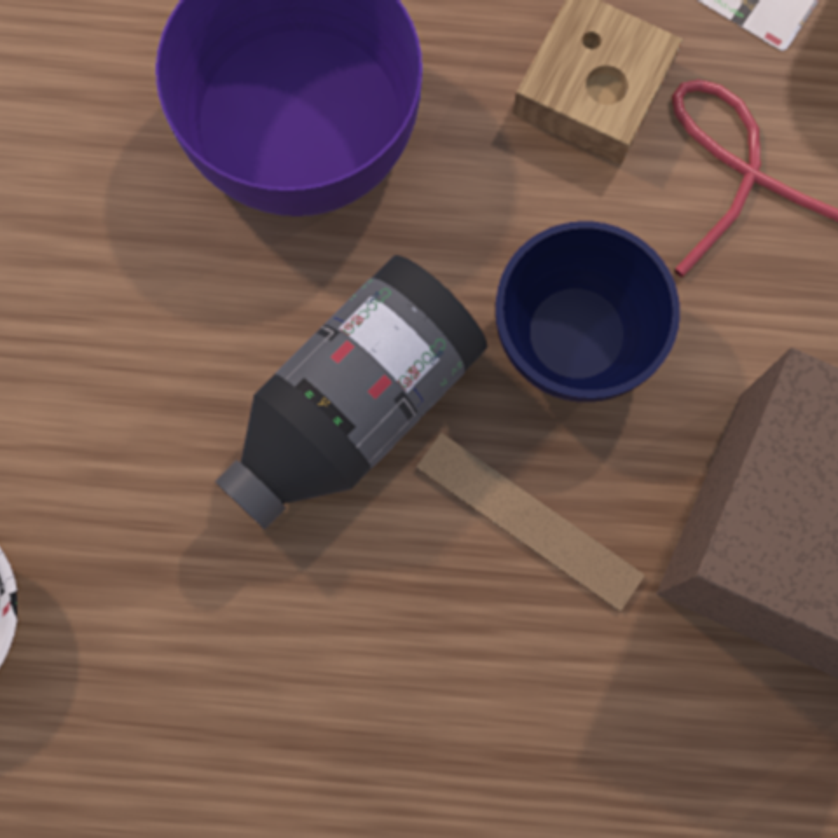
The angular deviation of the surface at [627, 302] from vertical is 39 deg.
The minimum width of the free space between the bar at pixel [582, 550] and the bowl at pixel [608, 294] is 4.3 centimeters.
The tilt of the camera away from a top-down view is 13 deg.
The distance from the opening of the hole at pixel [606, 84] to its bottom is 0.8 centimeters.
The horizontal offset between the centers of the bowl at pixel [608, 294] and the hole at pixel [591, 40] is 14.1 centimeters.
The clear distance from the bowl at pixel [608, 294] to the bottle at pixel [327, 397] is 0.6 centimeters.
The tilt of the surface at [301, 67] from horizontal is 0 deg.
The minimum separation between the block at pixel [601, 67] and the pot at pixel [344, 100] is 4.7 centimeters.
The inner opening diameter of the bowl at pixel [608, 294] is 7.5 centimeters.
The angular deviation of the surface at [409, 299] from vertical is 81 deg.
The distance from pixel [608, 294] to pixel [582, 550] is 12.1 centimeters.
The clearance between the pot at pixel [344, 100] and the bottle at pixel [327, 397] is 3.5 centimeters.
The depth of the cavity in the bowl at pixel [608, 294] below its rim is 3.8 centimeters.
